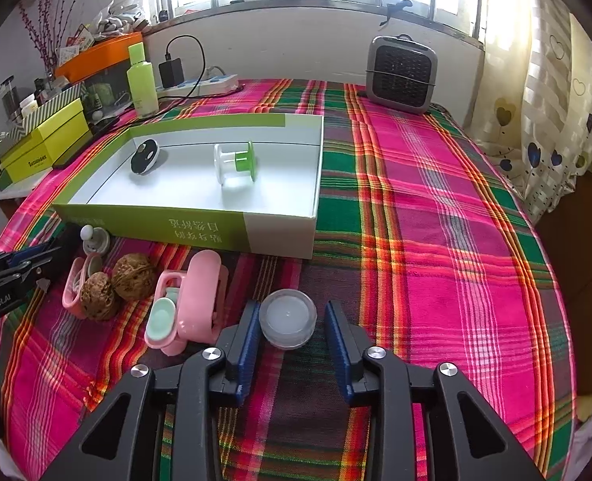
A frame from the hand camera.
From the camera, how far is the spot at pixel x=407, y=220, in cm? 17.3 cm
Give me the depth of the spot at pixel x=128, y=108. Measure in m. 0.437 m
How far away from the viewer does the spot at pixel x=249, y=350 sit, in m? 0.083 m
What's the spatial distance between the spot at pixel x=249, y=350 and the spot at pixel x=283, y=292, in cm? 3.8 cm
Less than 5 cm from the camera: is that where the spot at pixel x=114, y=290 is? no
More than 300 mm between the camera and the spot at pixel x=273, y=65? yes
